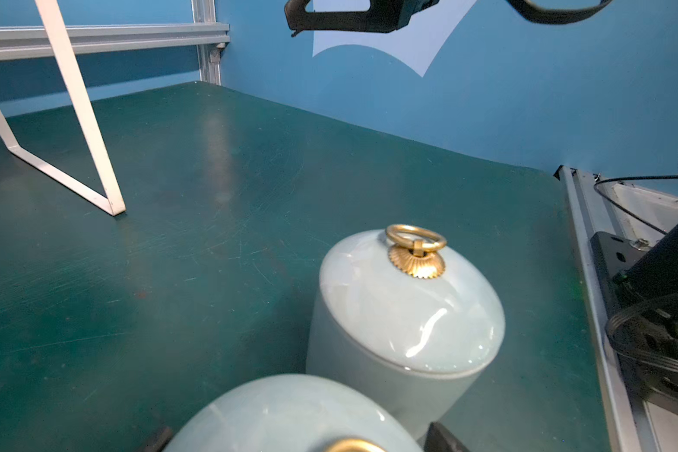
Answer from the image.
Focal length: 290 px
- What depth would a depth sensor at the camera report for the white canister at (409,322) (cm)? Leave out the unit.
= 10
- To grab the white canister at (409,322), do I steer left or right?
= right
